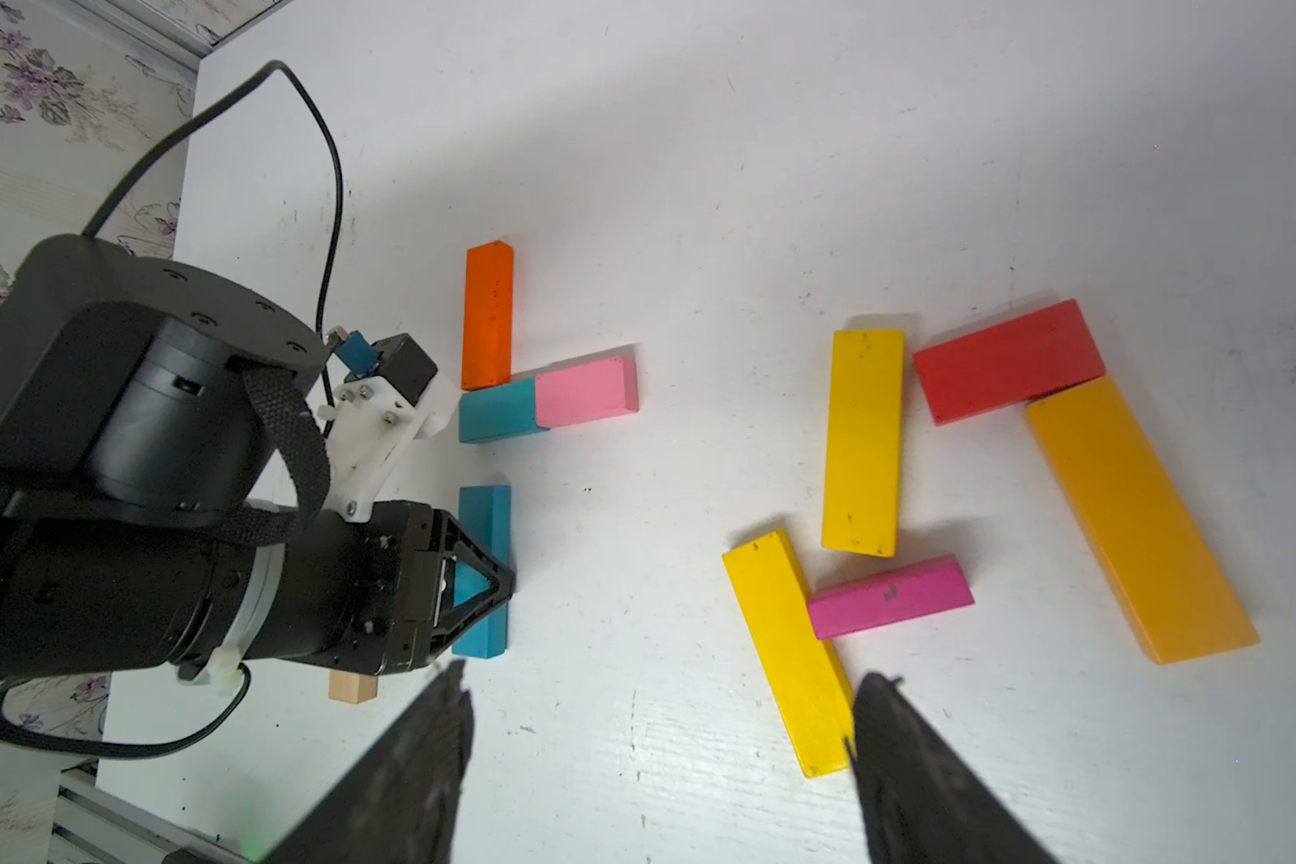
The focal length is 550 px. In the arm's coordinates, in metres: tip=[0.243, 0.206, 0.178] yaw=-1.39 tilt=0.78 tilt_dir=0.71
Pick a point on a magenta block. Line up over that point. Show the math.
Magenta block: pixel (889, 594)
Where the gripper would land: (820, 588)
Error right in the picture: about 0.028 m
Error up in the picture: about 0.001 m
Picture right, in the arm's axes = (cos(yaw), sin(yaw)) = (cos(-1.39), sin(-1.39)) = (0.180, -0.984)
Picture up, in the arm's axes = (-sin(yaw), cos(yaw)) = (0.984, 0.180)
Move = error right * picture right + error up * picture up = 0.028 * (0.180, -0.984) + 0.001 * (0.984, 0.180) = (0.006, -0.027) m
New position = tip + move = (0.243, 0.206) + (0.006, -0.027) = (0.249, 0.179) m
Distance to move = sqrt(0.006^2 + (-0.027)^2) = 0.028 m
Lined up before the move (within 0.02 m)? 0.028 >= 0.02, so no
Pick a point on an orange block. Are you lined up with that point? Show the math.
Orange block: pixel (488, 312)
Where the gripper would land: (820, 588)
Error right in the picture: about -0.195 m
Error up in the picture: about 0.141 m
Picture right, in the arm's axes = (cos(yaw), sin(yaw)) = (cos(-1.39), sin(-1.39)) = (0.180, -0.984)
Picture up, in the arm's axes = (-sin(yaw), cos(yaw)) = (0.984, 0.180)
Move = error right * picture right + error up * picture up = -0.195 * (0.180, -0.984) + 0.141 * (0.984, 0.180) = (0.104, 0.217) m
New position = tip + move = (0.243, 0.206) + (0.104, 0.217) = (0.347, 0.423) m
Distance to move = sqrt(0.104^2 + 0.217^2) = 0.241 m
Lined up (within 0.02 m)? 0.241 >= 0.02, so no
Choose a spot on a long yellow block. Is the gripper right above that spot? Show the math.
Long yellow block: pixel (788, 648)
Where the gripper would land: (820, 588)
Error right in the picture: about -0.015 m
Error up in the picture: about -0.025 m
Picture right, in the arm's axes = (cos(yaw), sin(yaw)) = (cos(-1.39), sin(-1.39)) = (0.180, -0.984)
Picture up, in the arm's axes = (-sin(yaw), cos(yaw)) = (0.984, 0.180)
Move = error right * picture right + error up * picture up = -0.015 * (0.180, -0.984) + (-0.025) * (0.984, 0.180) = (-0.027, 0.010) m
New position = tip + move = (0.243, 0.206) + (-0.027, 0.010) = (0.216, 0.216) m
Distance to move = sqrt((-0.027)^2 + 0.010^2) = 0.029 m
Lined up (within 0.02 m)? 0.029 >= 0.02, so no
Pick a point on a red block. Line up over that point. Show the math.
Red block: pixel (1007, 359)
Where the gripper would land: (820, 588)
Error right in the picture: about 0.075 m
Error up in the picture: about 0.086 m
Picture right, in the arm's axes = (cos(yaw), sin(yaw)) = (cos(-1.39), sin(-1.39)) = (0.180, -0.984)
Picture up, in the arm's axes = (-sin(yaw), cos(yaw)) = (0.984, 0.180)
Move = error right * picture right + error up * picture up = 0.075 * (0.180, -0.984) + 0.086 * (0.984, 0.180) = (0.098, -0.058) m
New position = tip + move = (0.243, 0.206) + (0.098, -0.058) = (0.341, 0.148) m
Distance to move = sqrt(0.098^2 + (-0.058)^2) = 0.114 m
Lined up before the move (within 0.02 m)? 0.114 >= 0.02, so no
